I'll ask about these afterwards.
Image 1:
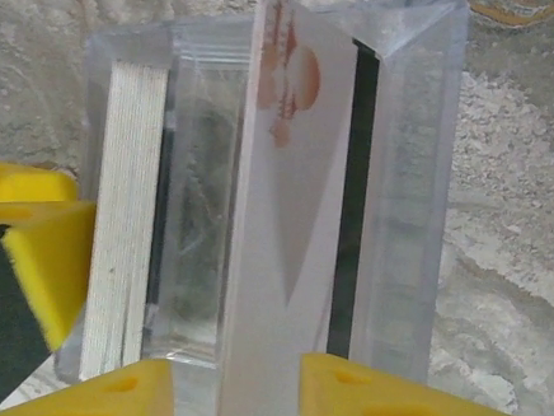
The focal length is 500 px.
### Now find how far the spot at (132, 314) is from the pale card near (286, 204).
5.4 cm

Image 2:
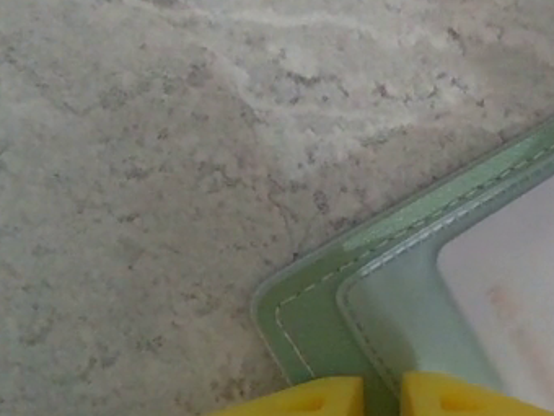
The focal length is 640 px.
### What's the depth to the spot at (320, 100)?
9.1 cm

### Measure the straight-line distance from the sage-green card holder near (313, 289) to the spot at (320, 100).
2.7 cm

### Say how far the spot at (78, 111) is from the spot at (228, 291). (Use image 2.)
3.2 cm

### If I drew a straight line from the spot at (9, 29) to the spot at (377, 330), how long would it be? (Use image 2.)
6.4 cm

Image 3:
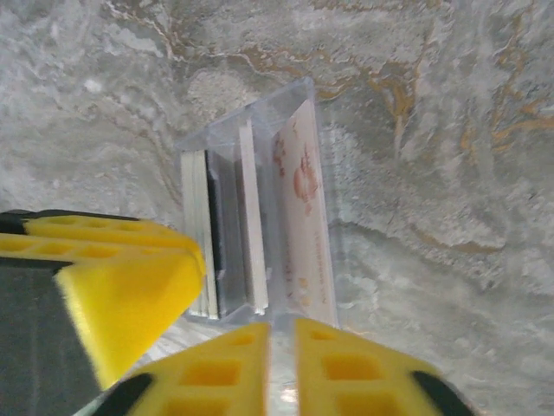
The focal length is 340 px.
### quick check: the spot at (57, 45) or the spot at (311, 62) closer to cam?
the spot at (311, 62)

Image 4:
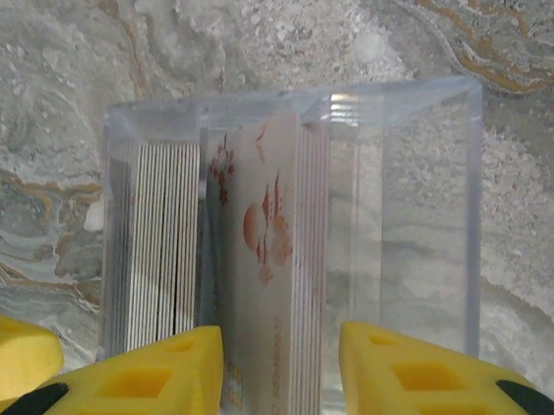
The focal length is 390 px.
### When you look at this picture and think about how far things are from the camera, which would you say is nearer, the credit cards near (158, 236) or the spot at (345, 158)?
the credit cards near (158, 236)

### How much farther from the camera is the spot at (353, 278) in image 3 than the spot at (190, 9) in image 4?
2.6 cm

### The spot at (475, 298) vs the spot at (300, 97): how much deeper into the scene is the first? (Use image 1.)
5.3 cm

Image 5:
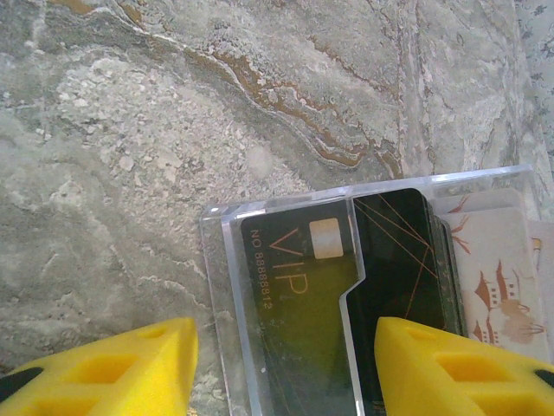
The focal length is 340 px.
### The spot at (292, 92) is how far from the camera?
14.4 cm

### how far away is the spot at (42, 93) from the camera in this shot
8.4 cm

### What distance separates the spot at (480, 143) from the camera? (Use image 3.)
15.5 cm

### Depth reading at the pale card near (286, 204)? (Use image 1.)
10.2 cm

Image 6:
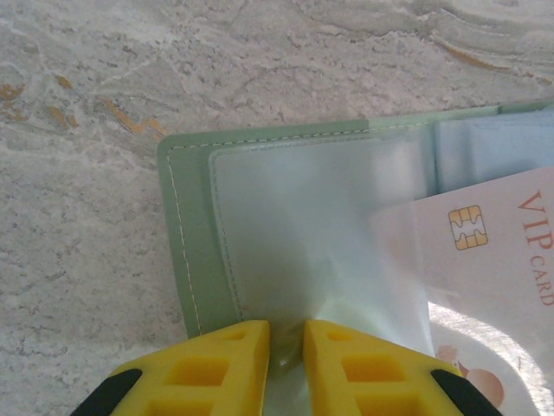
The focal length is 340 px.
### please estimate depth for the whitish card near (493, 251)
9.1 cm

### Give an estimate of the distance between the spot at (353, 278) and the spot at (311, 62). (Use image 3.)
12.9 cm

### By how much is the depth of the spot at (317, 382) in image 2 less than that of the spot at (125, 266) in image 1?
4.1 cm

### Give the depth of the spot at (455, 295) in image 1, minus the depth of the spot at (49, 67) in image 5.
7.0 cm

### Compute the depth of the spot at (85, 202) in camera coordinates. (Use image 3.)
32.9 cm

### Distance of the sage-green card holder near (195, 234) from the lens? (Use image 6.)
9.3 cm

